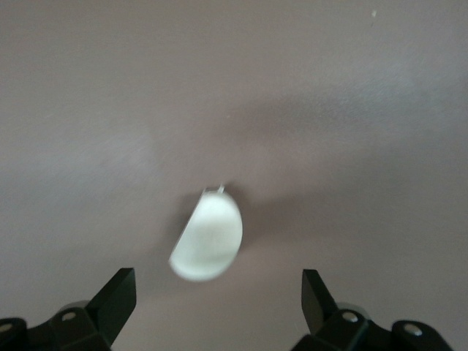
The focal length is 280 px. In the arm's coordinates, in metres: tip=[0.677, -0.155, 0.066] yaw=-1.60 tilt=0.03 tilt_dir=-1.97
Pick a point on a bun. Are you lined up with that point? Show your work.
Bun: pixel (207, 236)
Going straight down, the gripper lands at: (219, 265)
Gap right in the image ≈ -0.009 m
Gap up in the image ≈ 0.021 m
Image right, in the arm's axes = (cos(yaw), sin(yaw)) = (cos(-1.60), sin(-1.60)) = (-0.029, -1.000)
Image up, in the arm's axes = (-sin(yaw), cos(yaw)) = (1.000, -0.029)
Move = gap right × image right + gap up × image up = -0.009 × (-0.029, -1.000) + 0.021 × (1.000, -0.029) = (0.021, 0.008) m
New position = tip + move = (0.677, -0.155) + (0.021, 0.008) = (0.698, -0.147) m
Distance to move = √(0.021² + 0.008²) = 0.022 m
Lined up (within 0.02 m)? 0.022 ≥ 0.02, so no
